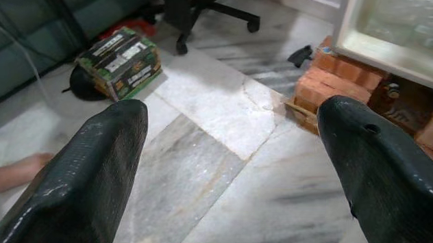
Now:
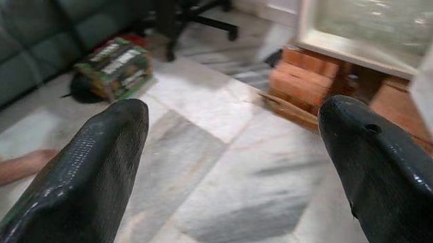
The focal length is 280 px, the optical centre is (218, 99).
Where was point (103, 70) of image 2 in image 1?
[106, 67]
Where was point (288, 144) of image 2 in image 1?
[315, 165]
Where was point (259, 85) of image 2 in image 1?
[282, 89]
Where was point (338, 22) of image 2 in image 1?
[388, 25]
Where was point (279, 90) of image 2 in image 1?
[307, 100]
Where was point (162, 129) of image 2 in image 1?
[171, 138]
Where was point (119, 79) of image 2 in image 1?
[124, 77]
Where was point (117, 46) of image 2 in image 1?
[122, 37]
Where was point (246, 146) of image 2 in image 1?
[267, 164]
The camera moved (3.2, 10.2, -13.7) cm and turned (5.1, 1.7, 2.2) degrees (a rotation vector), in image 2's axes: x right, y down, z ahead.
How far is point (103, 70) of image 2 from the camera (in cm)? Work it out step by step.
In image 1: (106, 67)
Lens distortion: small
Without the rotation = (106, 67) rotated by (-5.1, -1.7, -2.2) degrees = (96, 96)
Shift in y = 96 - 70 = 26 px
Pixels from centre = 96 - 99 = -3 px
Depth = (focal length * move down - pixels from centre * move ahead) / shift = (280 * 10.2 - (-3) * (-13.7)) / 26 = (2856 - 41.1) / 26 = 2814.9 / 26 = 108.3 cm
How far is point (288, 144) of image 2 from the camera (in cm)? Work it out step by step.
In image 1: (315, 165)
Lens distortion: small
Without the rotation = (315, 165) rotated by (-5.1, -1.7, -2.2) degrees = (311, 187)
Shift in y = 187 - 144 = 43 px
Pixels from centre = 187 - 99 = 88 px
Depth = (focal length * move down - pixels from centre * move ahead) / shift = (280 * 10.2 - 88 * (-13.7)) / 43 = (2856 - (-1205.6)) / 43 = 4061.6 / 43 = 94.5 cm
